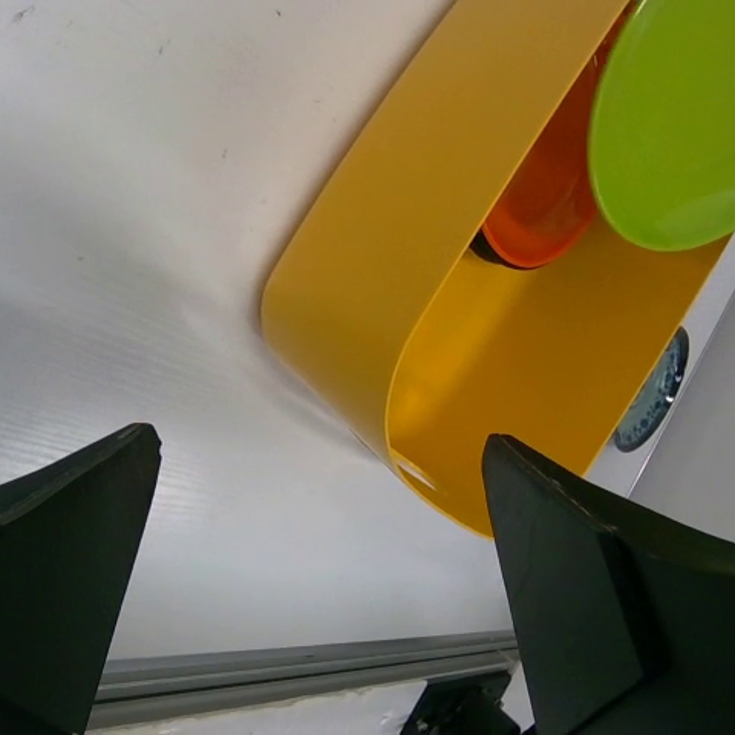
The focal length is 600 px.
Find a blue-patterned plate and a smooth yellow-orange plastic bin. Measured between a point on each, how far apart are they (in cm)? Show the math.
Blue-patterned plate: pixel (650, 409), depth ≈ 70.4 cm
Smooth yellow-orange plastic bin: pixel (438, 348), depth ≈ 41.3 cm
Gap across the image ≈ 30.3 cm
Depth gap = 70.4 − 41.3 = 29.1 cm
Distance = √(gap across the image² + depth gap²) = √(30.3² + 29.1²) = 42.0 cm
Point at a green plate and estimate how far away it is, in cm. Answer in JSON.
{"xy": [706, 83], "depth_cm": 27.3}
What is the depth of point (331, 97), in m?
0.292
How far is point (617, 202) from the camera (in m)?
0.284
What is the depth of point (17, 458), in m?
0.259
